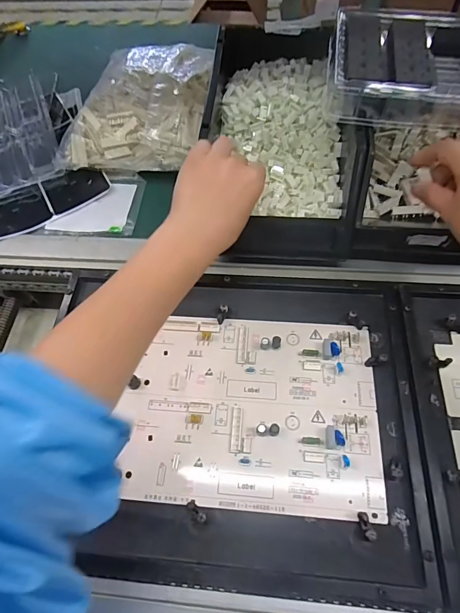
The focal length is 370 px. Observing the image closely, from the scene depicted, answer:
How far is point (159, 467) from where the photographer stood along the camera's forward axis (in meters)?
0.326

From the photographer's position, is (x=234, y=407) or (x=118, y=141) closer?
(x=234, y=407)

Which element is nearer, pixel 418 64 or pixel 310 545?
pixel 310 545

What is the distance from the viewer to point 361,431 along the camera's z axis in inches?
13.07

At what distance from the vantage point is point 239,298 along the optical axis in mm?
397

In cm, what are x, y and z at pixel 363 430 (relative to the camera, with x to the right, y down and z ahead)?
(11.9, 11.0, 33.2)

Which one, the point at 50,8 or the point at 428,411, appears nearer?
the point at 428,411

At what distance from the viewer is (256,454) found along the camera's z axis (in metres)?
0.325

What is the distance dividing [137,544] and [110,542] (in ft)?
0.068

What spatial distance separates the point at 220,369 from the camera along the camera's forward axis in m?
0.367

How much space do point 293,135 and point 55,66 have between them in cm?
42.4

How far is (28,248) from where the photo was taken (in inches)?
17.47

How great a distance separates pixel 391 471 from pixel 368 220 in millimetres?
269

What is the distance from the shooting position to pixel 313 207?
0.383 metres

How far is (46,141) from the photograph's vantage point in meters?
0.486

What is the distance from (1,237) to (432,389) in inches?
19.71

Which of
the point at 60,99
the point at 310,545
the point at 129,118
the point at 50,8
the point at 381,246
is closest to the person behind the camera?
the point at 310,545

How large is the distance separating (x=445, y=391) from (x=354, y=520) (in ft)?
0.472

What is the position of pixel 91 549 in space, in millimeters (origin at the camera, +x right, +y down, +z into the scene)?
(-106, 187, 288)

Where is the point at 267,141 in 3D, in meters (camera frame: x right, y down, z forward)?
(0.043, -0.187, 0.422)

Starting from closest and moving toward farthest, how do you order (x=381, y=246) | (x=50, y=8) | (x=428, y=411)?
(x=428, y=411) → (x=381, y=246) → (x=50, y=8)

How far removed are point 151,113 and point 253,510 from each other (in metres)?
0.434

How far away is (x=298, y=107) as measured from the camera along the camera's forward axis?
1.358 feet
